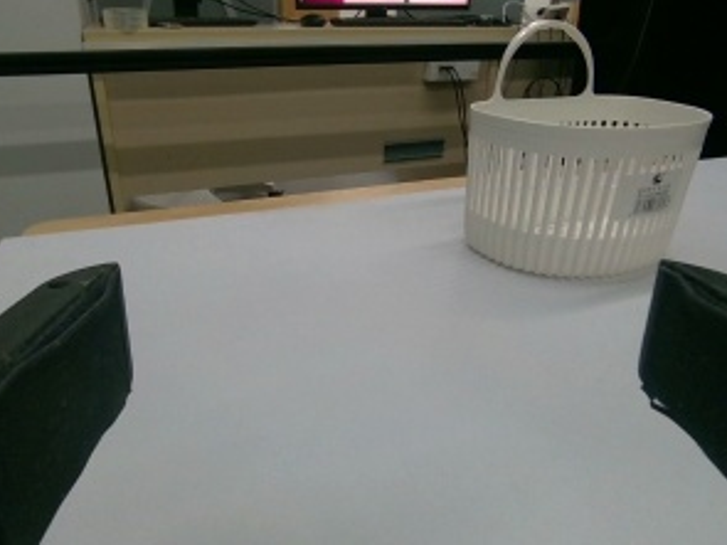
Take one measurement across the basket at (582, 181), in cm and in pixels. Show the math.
Real size ≈ 14.6 cm
Edge pixels: (468, 121), (686, 194)
Size in pixels = √((686 - 468)² + (194 - 121)²) = 230 px
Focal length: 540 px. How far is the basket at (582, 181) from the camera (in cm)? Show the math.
Distance = focal length × real size / size in pixels = 540 × 14.6 / 230 = 34.3 cm
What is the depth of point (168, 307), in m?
0.322
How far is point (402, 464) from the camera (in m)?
0.209
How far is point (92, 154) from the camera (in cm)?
133.6
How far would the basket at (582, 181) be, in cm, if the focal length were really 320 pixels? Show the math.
Distance = focal length × real size / size in pixels = 320 × 14.6 / 230 = 20.3 cm
